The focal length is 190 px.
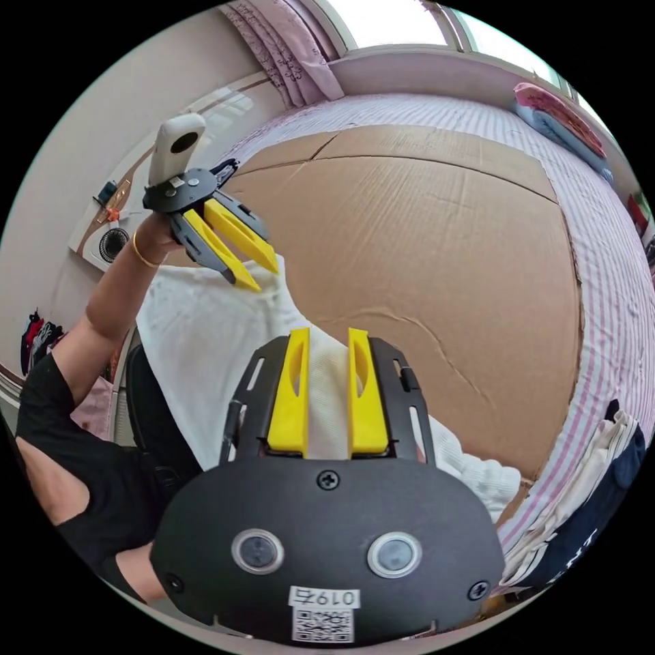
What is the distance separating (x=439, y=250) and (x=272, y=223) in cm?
37.6

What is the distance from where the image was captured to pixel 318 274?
0.313 m

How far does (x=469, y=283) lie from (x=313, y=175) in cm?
50.5

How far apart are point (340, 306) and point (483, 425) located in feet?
0.829

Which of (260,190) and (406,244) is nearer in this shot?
(406,244)

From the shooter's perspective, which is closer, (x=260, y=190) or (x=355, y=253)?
(x=355, y=253)

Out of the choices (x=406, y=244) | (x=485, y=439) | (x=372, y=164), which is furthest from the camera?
(x=372, y=164)

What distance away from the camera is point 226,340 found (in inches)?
12.78

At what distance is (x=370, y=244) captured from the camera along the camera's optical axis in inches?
11.76

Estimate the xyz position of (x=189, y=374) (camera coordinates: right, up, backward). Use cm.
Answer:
(-30.4, -9.3, -34.0)

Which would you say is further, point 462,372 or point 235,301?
point 235,301

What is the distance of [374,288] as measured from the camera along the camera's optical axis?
0.272 m

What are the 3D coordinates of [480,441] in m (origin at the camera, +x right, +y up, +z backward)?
(0.181, -0.132, -0.165)

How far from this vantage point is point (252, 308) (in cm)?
31.5

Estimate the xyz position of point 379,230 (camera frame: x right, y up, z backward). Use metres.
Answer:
(0.086, 0.174, -0.302)

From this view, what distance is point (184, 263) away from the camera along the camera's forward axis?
540mm

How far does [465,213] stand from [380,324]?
0.887ft

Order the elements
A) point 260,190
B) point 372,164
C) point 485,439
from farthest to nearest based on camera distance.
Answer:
point 260,190
point 372,164
point 485,439

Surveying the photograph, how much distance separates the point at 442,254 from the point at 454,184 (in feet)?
0.701

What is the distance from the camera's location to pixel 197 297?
0.401 m

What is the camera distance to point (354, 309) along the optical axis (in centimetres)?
27.2

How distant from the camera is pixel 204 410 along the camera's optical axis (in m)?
0.297

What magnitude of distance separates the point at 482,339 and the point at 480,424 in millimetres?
106
